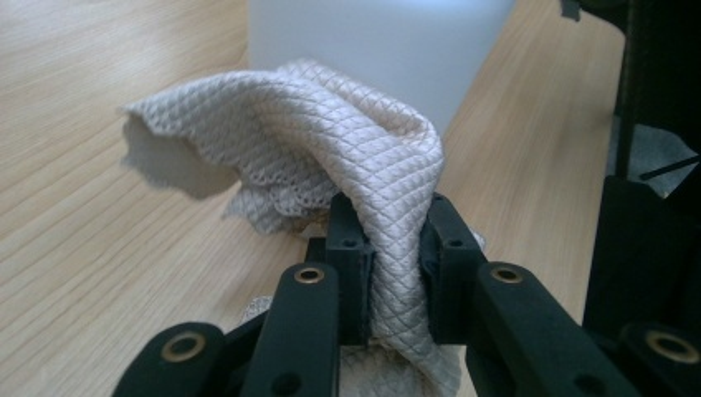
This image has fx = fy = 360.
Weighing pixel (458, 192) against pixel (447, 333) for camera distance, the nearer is pixel (447, 333).
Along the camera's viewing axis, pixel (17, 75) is 19.7cm out.
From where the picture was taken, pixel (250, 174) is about 10.4cm away.
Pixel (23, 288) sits 14.0cm from the camera.
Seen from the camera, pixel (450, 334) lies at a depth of 7.8cm.
